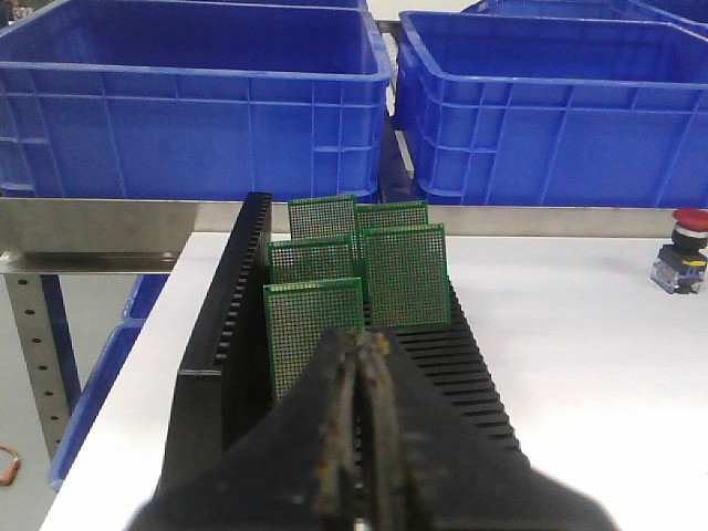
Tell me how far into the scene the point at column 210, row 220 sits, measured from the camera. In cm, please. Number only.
56.7
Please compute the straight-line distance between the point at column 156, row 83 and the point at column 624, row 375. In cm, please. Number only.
45.7
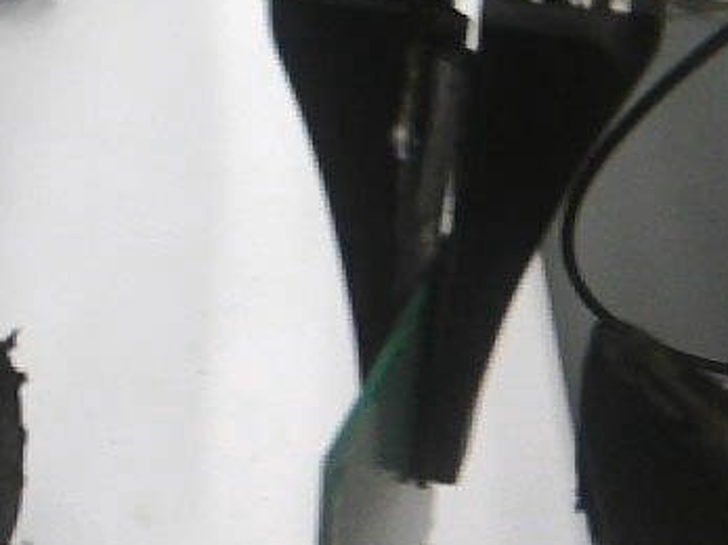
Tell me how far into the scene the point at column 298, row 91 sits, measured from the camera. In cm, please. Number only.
16.3
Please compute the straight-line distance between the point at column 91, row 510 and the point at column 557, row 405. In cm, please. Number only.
14.9
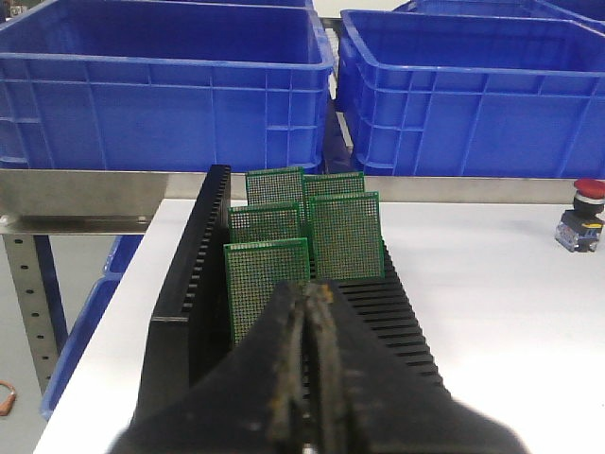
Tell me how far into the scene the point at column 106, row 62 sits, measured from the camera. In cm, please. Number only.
48.2
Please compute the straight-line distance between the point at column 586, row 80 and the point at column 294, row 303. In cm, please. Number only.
57.8
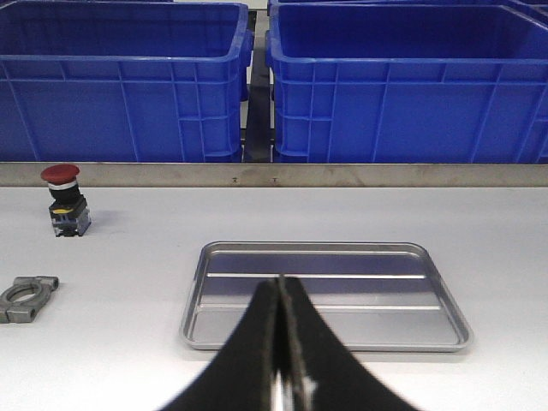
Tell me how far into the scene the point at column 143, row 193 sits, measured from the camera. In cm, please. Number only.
56.0
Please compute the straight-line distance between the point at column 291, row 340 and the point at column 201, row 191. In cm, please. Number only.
49.2
